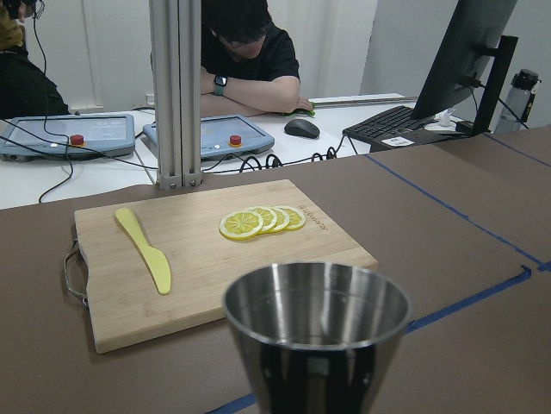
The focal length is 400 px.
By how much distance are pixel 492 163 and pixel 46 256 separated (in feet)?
2.84

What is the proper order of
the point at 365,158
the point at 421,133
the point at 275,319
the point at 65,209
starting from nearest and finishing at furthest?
the point at 275,319 → the point at 65,209 → the point at 365,158 → the point at 421,133

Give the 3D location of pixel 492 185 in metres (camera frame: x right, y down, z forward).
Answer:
(0.421, -0.047, 0.780)

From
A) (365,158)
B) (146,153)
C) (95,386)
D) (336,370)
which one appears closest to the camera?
(336,370)

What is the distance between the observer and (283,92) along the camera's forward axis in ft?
4.25

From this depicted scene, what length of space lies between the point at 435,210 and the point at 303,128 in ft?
1.96

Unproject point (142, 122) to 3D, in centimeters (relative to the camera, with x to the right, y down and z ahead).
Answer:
(-38.3, -24.7, 114.8)

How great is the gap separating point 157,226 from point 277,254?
0.531ft

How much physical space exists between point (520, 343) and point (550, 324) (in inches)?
2.44

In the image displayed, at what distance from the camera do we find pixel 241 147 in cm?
100.0

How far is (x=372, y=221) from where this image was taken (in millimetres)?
618

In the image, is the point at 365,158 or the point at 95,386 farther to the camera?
the point at 365,158

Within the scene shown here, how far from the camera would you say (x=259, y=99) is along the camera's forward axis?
1.28 meters

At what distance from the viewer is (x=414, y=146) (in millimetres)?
921

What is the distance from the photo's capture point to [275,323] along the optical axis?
182mm

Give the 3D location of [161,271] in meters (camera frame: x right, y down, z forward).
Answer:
(-0.127, 0.069, 0.444)

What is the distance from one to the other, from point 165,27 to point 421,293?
0.46 m

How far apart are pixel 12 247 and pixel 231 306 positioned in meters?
0.44

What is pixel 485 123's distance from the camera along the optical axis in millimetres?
1105

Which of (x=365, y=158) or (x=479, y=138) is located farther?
(x=479, y=138)

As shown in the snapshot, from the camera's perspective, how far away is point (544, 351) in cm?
42.3

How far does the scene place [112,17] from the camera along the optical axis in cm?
215.5

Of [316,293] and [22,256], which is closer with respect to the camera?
[316,293]
